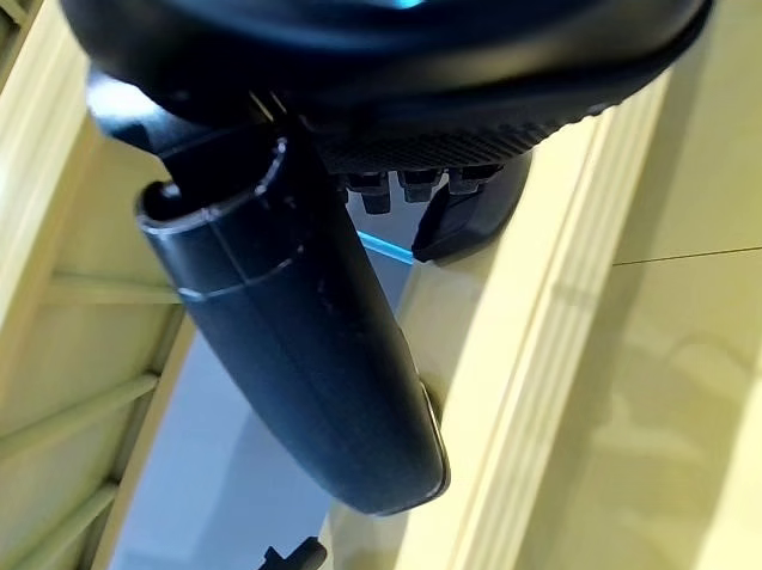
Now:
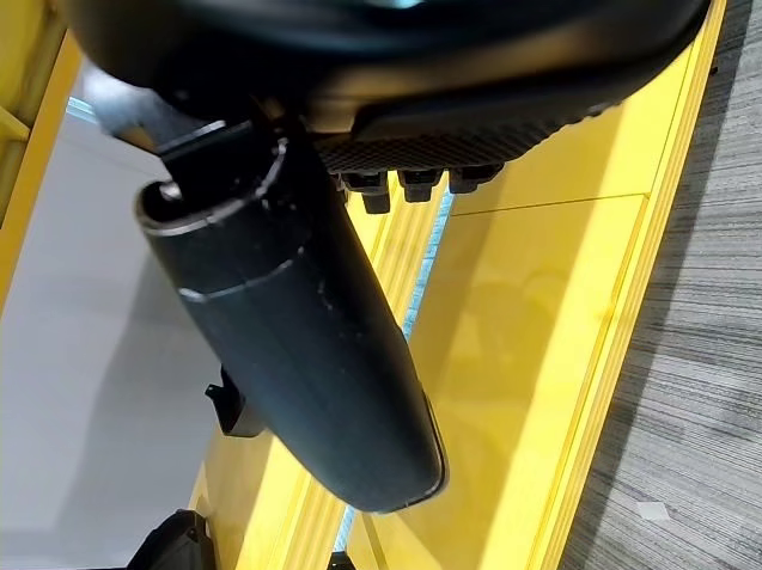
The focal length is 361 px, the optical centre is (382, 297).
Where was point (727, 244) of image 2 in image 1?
out of view
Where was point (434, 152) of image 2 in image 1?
on the gripper
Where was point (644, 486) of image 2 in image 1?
out of view
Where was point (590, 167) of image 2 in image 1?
out of view
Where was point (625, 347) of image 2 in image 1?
out of view
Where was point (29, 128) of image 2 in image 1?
hidden
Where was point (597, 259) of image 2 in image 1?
out of view
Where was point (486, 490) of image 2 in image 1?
out of view
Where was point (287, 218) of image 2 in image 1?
on the gripper
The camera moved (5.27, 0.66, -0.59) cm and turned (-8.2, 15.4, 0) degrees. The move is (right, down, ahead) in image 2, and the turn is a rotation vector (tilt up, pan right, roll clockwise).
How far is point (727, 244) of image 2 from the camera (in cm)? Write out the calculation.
In image 1: out of view, so can't triangulate
Depth ≈ 56.2 cm
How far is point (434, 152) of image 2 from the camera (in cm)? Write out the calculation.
In image 1: it moves with the camera, so can't triangulate
Depth ≈ 6.6 cm
